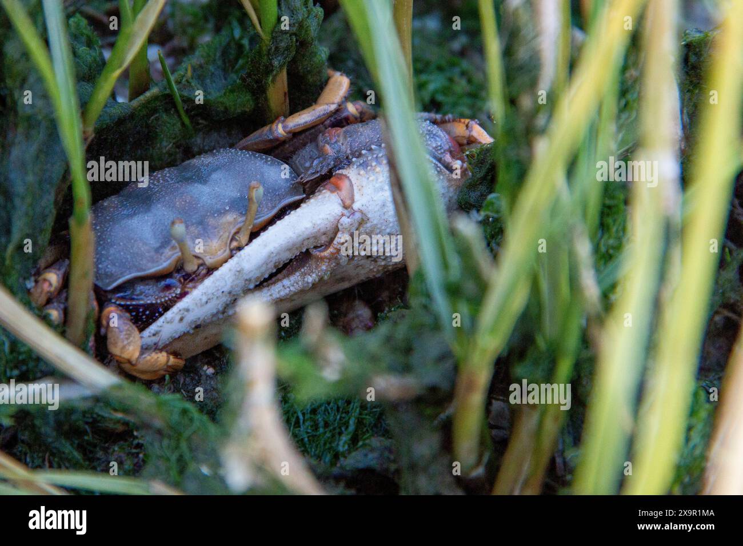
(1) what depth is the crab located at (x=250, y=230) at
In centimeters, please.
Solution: The camera is 17.1 cm from the crab located at (x=250, y=230).
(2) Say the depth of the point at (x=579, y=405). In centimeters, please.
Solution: Approximately 14.5 cm.
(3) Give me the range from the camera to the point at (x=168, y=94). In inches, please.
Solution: Roughly 7.1 in.
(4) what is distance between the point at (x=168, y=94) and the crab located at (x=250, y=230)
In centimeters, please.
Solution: Roughly 3.1 cm in a straight line.
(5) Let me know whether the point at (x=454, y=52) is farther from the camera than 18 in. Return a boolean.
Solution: false
